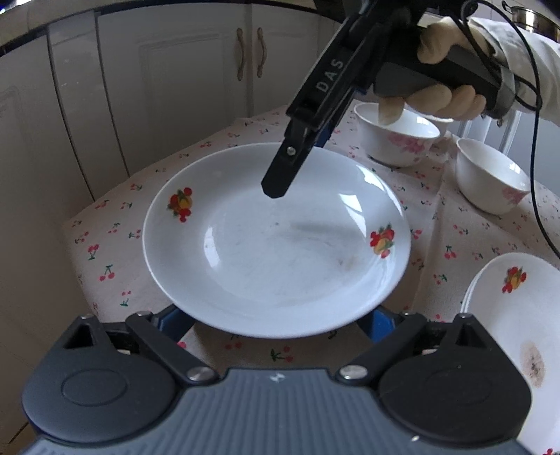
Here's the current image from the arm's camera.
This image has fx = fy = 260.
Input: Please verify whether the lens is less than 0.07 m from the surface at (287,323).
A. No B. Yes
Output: A
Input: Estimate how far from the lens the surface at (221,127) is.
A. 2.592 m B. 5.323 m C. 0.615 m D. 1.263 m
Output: C
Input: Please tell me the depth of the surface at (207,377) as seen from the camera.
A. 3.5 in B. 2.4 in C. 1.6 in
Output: B
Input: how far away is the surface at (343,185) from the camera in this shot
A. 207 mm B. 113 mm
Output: A
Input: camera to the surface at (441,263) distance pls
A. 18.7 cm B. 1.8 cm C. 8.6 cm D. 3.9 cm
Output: A
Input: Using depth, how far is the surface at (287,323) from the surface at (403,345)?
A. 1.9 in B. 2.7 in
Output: B
